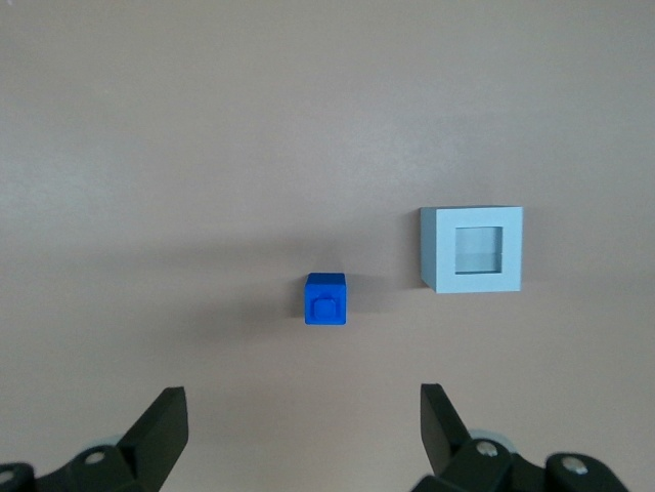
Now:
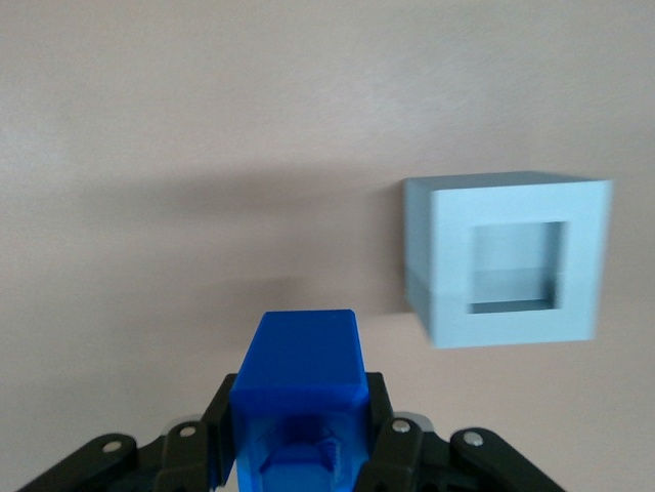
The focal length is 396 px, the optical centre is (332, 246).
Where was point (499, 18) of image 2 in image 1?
[472, 123]
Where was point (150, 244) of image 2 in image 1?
[271, 242]
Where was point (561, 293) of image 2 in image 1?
[502, 264]
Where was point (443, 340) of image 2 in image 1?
[441, 289]
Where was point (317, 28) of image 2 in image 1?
[374, 126]
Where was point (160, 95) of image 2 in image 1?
[286, 159]
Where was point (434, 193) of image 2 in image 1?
[434, 210]
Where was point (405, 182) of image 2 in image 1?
[420, 209]
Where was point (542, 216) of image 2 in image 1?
[491, 223]
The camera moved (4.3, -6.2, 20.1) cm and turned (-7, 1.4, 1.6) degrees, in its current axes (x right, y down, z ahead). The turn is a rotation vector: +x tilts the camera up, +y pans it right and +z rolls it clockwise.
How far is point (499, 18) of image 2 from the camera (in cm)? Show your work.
Match in image 1: (472, 123)
Lens distortion: small
Without the rotation = (472, 123) rotated by (7, -1.4, -1.6) degrees = (463, 65)
Shift in y = 65 - 18 = 47 px
Pixels from centre = 65 - 246 = -181 px
Depth = (focal length * move down - pixels from centre * move ahead) / shift = (396 * (-6.2) - (-181) * 20.1) / 47 = (-2455.2 - (-3638.1)) / 47 = 1182.9 / 47 = 25.2 cm
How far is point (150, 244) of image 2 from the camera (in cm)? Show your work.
Match in image 1: (271, 242)
Lens distortion: small
Without the rotation = (271, 242) rotated by (7, -1.4, -1.6) degrees = (260, 195)
Shift in x = 260 - 150 = 110 px
Pixels from centre = 260 - 332 = -72 px
Depth = (focal length * move right - pixels from centre * move ahead) / shift = (396 * 4.3 - (-72) * 20.1) / 110 = (1702.8 - (-1447.2)) / 110 = 3150 / 110 = 28.6 cm
